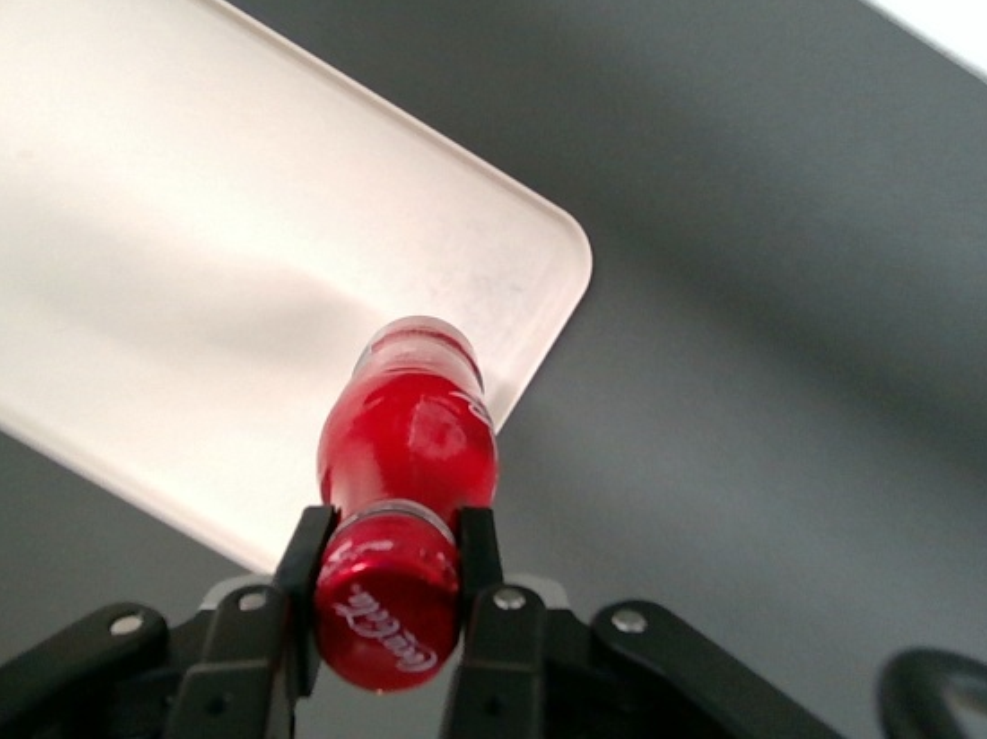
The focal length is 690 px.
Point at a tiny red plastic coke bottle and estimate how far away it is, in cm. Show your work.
Position in the image: (410, 434)
Opposite edges: (326, 501), (487, 505)
Size in pixels = sqrt((487 - 326)**2 + (505 - 501)**2) = 161 px
Real size ~ 3.9 cm
Distance = focal length * real size / size in pixels = 690 * 3.9 / 161 = 16.7 cm
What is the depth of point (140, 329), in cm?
39.6
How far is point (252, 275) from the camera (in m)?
0.40
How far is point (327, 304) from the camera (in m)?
0.40
